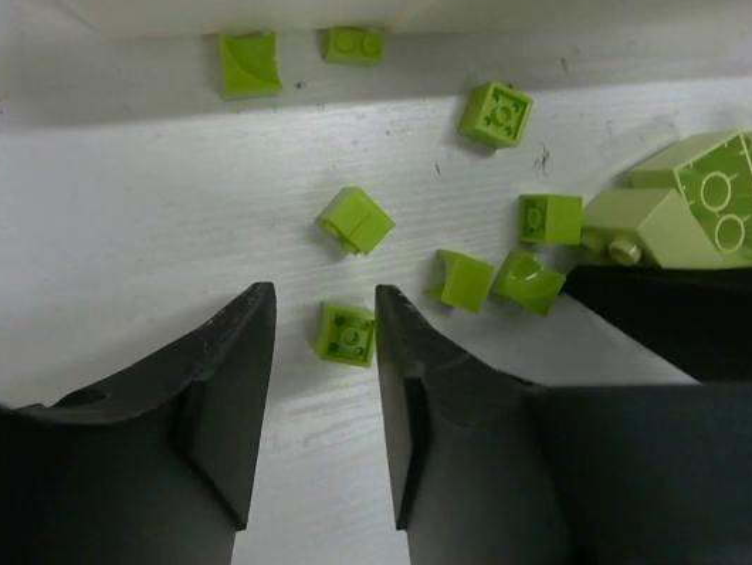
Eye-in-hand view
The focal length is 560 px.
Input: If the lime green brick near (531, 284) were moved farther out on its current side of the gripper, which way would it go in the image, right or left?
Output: right
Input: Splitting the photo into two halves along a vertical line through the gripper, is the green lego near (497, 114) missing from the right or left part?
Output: left
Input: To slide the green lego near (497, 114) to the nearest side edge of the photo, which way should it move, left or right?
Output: right
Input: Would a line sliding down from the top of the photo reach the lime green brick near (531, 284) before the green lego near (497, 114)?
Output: no
